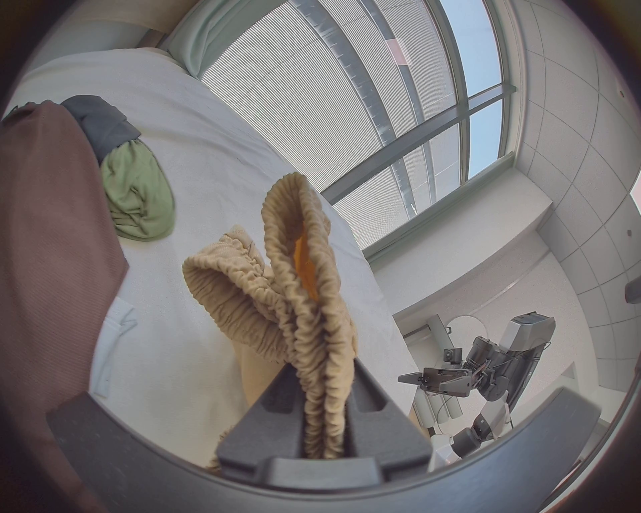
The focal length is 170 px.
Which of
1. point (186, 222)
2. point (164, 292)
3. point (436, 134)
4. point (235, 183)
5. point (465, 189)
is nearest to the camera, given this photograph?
point (164, 292)

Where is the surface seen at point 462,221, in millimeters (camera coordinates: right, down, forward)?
(1741, -430, 1722)

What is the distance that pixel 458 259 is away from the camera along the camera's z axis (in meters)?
1.681

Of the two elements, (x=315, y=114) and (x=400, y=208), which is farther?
(x=400, y=208)

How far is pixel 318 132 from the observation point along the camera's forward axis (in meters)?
1.072

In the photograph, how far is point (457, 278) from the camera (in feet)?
5.409

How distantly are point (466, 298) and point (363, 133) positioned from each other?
2.530 m

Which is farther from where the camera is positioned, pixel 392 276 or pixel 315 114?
pixel 392 276

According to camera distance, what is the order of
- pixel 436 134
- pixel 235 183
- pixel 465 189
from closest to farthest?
pixel 235 183 → pixel 436 134 → pixel 465 189

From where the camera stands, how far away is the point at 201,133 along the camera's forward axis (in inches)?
12.92

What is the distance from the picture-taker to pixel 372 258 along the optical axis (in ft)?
7.172

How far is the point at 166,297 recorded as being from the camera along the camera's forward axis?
0.472 ft

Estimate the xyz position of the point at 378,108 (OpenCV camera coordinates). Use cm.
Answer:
(43.5, -112.3, 101.7)

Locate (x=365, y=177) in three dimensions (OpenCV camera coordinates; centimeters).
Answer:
(38.0, -67.3, 137.3)

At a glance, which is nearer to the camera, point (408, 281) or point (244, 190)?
point (244, 190)

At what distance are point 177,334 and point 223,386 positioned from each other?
0.240ft

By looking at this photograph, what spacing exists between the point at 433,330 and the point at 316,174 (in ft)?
7.486

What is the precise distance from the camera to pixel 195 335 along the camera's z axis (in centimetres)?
15.1

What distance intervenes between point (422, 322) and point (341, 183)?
88.79 inches

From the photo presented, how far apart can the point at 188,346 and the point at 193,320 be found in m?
0.030

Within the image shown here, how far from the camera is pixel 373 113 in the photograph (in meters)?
1.048

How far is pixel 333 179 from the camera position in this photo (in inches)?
57.43

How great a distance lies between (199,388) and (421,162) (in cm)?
202.7
